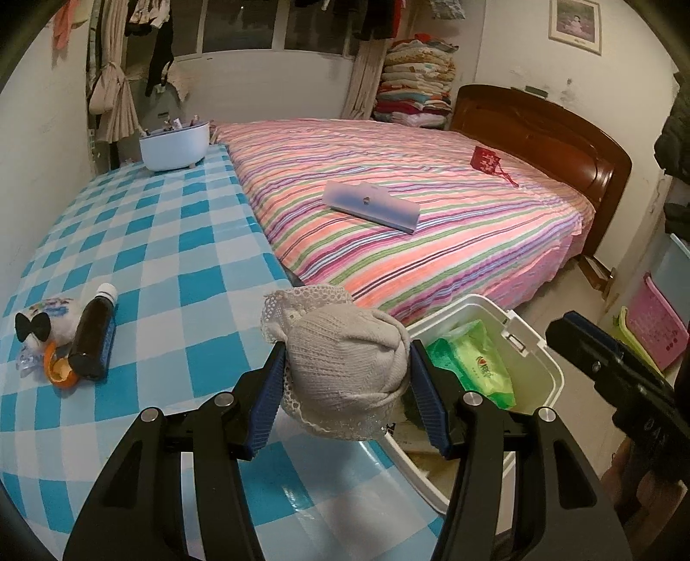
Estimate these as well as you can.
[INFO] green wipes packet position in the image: (482,358)
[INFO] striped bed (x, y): (431,267)
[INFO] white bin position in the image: (551,367)
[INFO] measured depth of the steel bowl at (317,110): not in view
